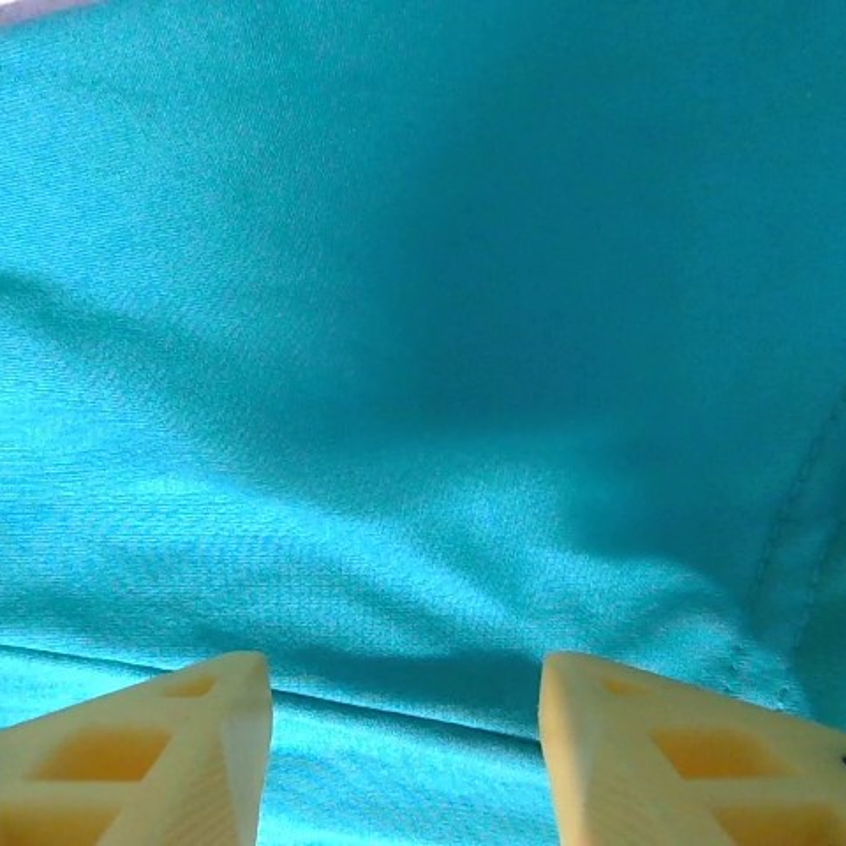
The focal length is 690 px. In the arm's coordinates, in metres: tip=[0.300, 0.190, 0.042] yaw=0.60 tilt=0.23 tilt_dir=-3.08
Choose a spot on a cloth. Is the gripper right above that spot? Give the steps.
Cloth: at (409, 348)
Going straight down, the gripper lands at: (437, 570)
Gap right in the image ≈ -0.005 m
Gap up in the image ≈ 0.039 m
Image right, in the arm's axes = (cos(yaw), sin(yaw)) = (cos(0.60), sin(0.60)) = (0.825, 0.565)
Image up, in the arm's axes = (-sin(yaw), cos(yaw)) = (-0.565, 0.825)
Move = gap right * image right + gap up * image up = -0.005 * (0.825, 0.565) + 0.039 * (-0.565, 0.825) = (-0.026, 0.029) m
New position = tip + move = (0.300, 0.190) + (-0.026, 0.029) = (0.274, 0.219) m
Length of the move = sqrt((-0.026)^2 + 0.029^2) = 0.039 m
Lined up (within 0.02 m)? 0.039 >= 0.02, so no
